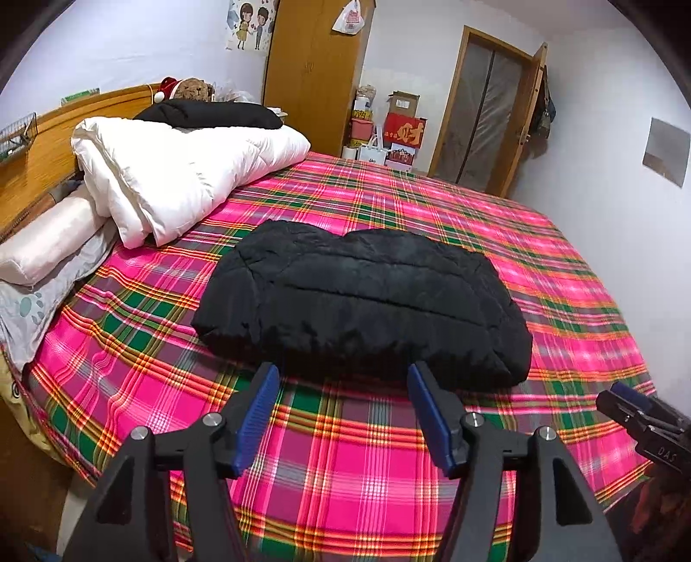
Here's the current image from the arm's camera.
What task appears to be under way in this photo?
Someone seems to be folding or tidying a puffy black item on a bed.
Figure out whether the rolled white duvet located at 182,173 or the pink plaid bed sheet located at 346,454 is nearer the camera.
the pink plaid bed sheet
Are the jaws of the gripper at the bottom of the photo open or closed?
The gripper's jaws are open.
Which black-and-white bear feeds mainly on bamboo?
The giant panda feeds mainly on bamboo.
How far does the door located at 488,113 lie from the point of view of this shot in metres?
2.189 meters
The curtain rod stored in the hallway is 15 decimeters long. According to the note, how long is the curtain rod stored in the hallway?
The curtain rod is 15 decimeters long.
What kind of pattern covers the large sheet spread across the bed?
A multicolored plaid pattern
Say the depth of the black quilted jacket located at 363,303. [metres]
0.319 meters
